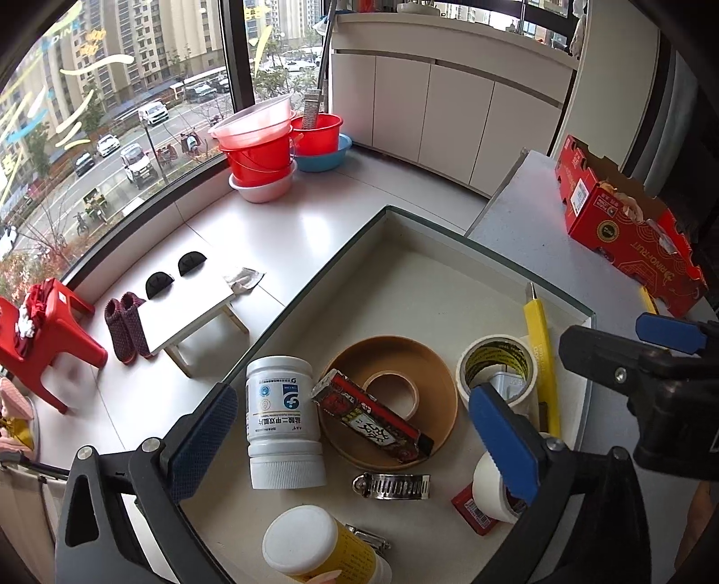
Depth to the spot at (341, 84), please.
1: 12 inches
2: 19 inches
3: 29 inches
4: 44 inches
4
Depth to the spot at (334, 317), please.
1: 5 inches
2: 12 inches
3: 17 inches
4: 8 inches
4
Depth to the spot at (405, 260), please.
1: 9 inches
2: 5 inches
1
